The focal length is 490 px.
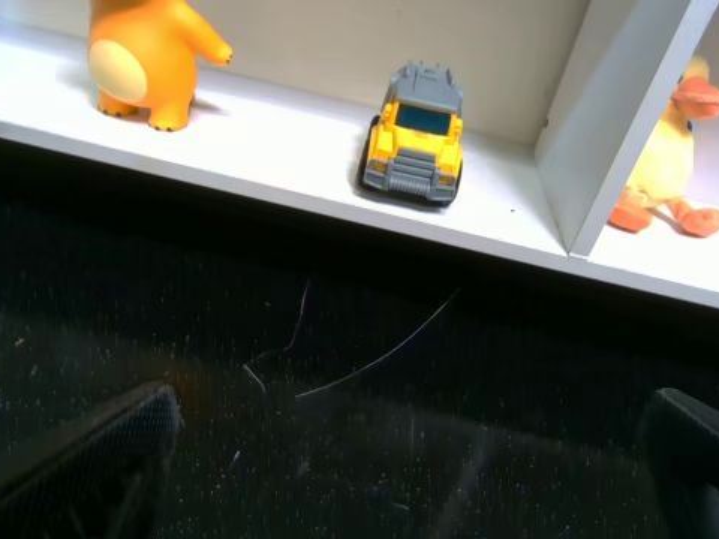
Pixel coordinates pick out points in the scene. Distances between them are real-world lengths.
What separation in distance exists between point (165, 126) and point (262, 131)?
68 mm

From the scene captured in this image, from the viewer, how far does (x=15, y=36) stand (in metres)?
0.441

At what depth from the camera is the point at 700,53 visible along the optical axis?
36.1 cm

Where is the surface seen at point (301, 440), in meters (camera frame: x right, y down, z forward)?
(-0.031, 0.092, 0.263)

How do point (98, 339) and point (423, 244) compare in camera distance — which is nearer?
point (98, 339)

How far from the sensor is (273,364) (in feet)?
1.000

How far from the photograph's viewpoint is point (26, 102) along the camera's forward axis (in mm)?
333

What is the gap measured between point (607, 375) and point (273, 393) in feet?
0.788

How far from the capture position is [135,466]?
8.7 cm

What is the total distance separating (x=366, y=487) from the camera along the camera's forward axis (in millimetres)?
247

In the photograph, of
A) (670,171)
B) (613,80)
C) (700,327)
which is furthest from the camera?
(700,327)

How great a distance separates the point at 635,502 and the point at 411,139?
24.3 centimetres

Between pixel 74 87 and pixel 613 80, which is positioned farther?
pixel 74 87

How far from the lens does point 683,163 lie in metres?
0.340

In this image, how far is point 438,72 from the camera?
0.310 meters

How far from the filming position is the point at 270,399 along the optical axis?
28.2 cm

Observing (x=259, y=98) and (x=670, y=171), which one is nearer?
(x=670, y=171)

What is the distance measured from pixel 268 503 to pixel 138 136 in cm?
23.9

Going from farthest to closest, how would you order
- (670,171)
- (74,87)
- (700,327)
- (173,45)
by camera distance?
(700,327) > (74,87) > (670,171) > (173,45)

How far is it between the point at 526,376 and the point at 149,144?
11.60 inches

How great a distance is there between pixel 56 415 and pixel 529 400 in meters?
0.273

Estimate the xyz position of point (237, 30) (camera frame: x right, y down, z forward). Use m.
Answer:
(-0.110, -0.216, 0.442)

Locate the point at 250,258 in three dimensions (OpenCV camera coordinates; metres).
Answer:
(-0.086, -0.009, 0.392)
